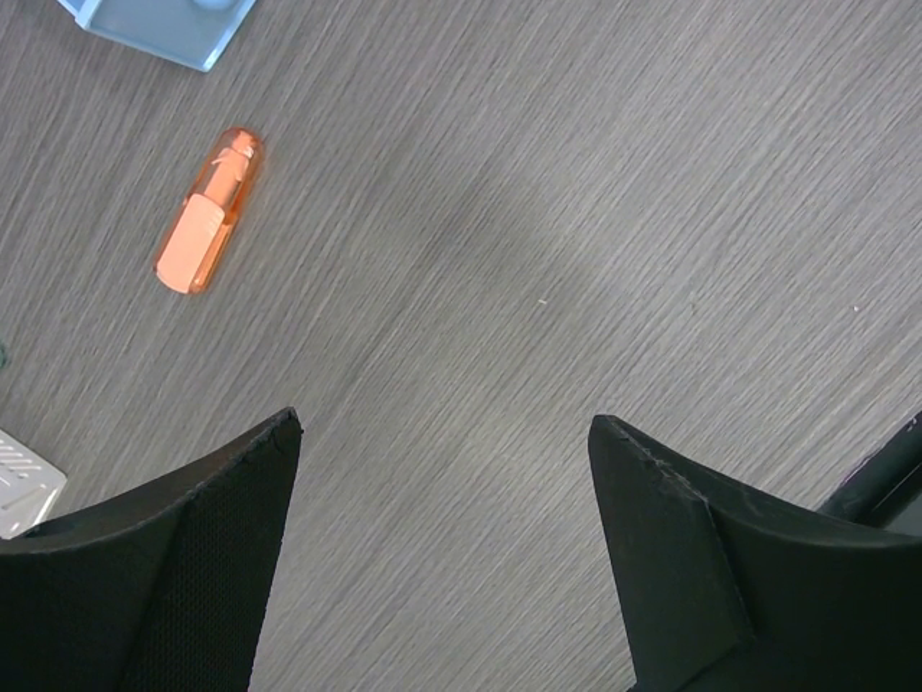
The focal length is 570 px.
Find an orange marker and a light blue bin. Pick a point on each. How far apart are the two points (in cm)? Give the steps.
Orange marker: at (188, 260), depth ≈ 27.5 cm
Light blue bin: at (188, 32), depth ≈ 23.0 cm
Gap in the image plane ≈ 8.9 cm
Depth gap = 27.5 − 23.0 = 4.5 cm
Total distance = √(gap in the image plane² + depth gap²) = √(8.9² + 4.5²) = 10.0 cm
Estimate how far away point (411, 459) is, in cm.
30.0
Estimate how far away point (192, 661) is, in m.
0.085
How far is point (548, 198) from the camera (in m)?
0.263
